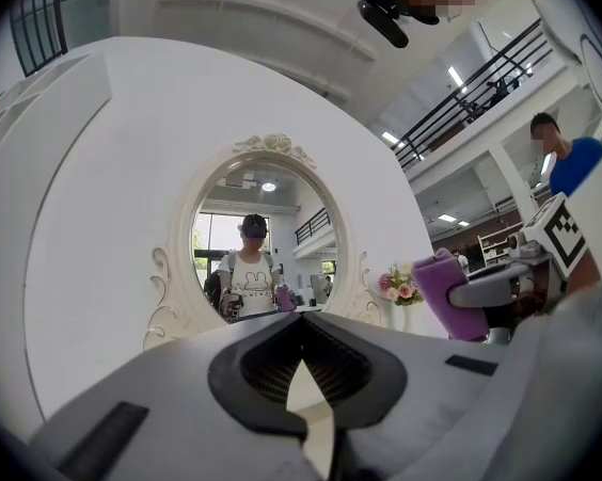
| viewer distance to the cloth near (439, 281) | 6.4 in |
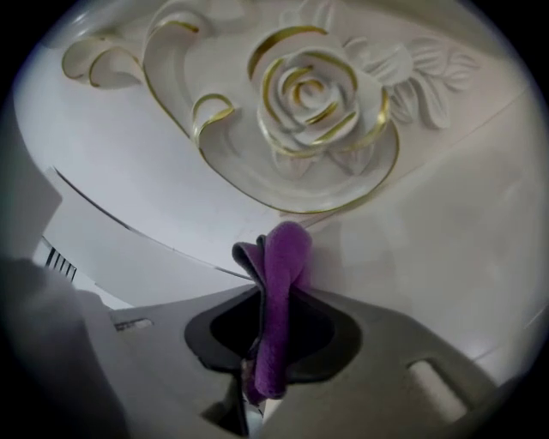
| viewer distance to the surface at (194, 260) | 18.8 in |
